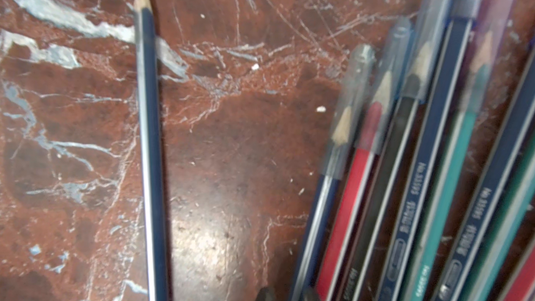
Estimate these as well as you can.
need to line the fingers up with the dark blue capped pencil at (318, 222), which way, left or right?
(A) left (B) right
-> B
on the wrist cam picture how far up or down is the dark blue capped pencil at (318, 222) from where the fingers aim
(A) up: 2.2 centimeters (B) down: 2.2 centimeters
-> A
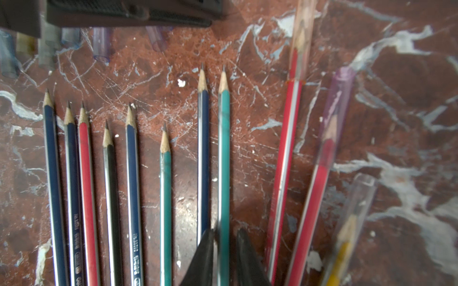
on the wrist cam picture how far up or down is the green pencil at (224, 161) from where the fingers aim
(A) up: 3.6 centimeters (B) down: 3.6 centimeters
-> A
